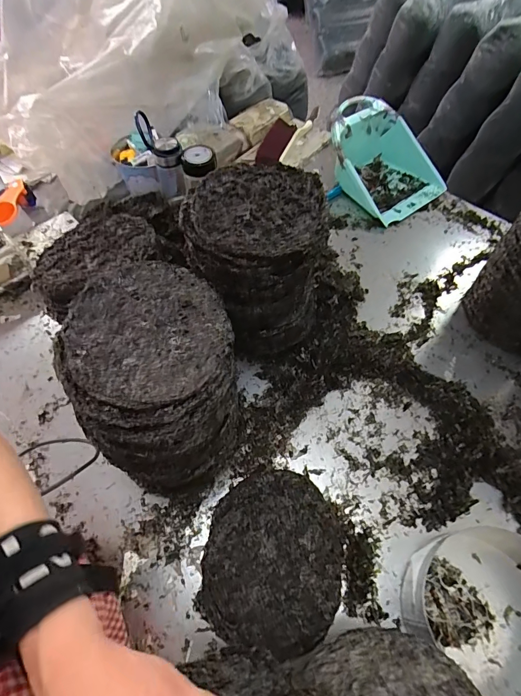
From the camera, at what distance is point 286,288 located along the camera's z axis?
21.78 inches

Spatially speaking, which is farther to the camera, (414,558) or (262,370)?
(262,370)

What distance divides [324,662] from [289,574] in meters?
0.14

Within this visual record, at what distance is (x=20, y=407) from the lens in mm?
674

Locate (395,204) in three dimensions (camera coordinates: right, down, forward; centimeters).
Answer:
(35.6, -37.7, 95.6)

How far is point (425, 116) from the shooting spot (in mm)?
1801

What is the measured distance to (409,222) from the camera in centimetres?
92.9

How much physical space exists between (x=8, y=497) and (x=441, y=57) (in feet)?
6.91

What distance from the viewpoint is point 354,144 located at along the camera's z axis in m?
0.97

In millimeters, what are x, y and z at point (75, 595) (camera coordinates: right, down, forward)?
(-139, 186, 273)

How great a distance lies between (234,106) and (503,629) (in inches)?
54.08

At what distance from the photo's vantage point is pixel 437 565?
0.52m

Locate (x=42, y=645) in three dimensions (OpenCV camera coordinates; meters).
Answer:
(-0.149, 0.204, 0.249)

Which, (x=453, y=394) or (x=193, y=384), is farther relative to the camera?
(x=453, y=394)

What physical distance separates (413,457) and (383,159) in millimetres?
852

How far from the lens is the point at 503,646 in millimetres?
488

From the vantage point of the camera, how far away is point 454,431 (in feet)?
2.08

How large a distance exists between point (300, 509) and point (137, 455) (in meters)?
0.28

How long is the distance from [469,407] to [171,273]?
558mm

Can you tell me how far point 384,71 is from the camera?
5.638ft

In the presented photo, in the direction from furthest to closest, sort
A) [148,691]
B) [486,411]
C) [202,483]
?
[486,411] → [202,483] → [148,691]

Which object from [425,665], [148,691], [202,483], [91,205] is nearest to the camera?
[148,691]

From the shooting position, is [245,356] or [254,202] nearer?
[254,202]
